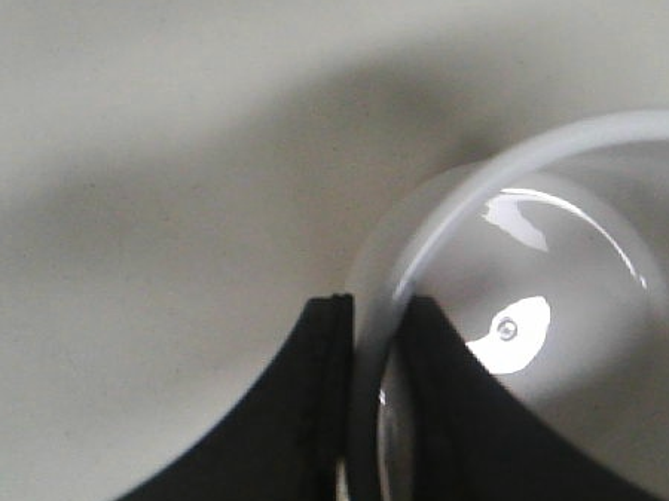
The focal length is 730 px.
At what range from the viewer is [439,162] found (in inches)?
8.08

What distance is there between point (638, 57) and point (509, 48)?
0.042 m

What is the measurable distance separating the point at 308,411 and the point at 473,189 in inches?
1.64

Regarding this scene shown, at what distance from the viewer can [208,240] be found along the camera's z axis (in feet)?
0.638

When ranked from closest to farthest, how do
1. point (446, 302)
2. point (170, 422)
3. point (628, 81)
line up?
1. point (446, 302)
2. point (170, 422)
3. point (628, 81)

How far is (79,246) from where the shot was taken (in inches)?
7.44

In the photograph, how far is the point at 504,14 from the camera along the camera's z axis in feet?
0.680

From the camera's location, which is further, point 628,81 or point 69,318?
point 628,81

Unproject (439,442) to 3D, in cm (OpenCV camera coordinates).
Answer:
(1.0, 1.9, 7.5)

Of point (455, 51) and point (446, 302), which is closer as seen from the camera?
point (446, 302)

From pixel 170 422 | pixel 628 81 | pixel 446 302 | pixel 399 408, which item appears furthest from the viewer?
pixel 628 81

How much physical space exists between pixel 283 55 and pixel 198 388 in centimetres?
9.0

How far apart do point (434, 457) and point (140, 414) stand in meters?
0.138

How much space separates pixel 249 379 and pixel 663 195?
112 mm

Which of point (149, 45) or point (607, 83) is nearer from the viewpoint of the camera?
point (149, 45)

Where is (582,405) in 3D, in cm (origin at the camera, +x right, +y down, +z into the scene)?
(5.8, 3.6, 17.5)

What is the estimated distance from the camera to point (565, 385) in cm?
17.5

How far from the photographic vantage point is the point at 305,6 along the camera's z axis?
19.7cm

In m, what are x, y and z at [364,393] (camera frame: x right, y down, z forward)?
(0.004, 0.019, 0.103)

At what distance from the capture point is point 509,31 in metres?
0.208

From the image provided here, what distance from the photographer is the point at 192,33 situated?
7.54 inches

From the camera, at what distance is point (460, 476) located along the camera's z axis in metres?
0.067

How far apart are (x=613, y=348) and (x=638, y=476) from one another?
28mm
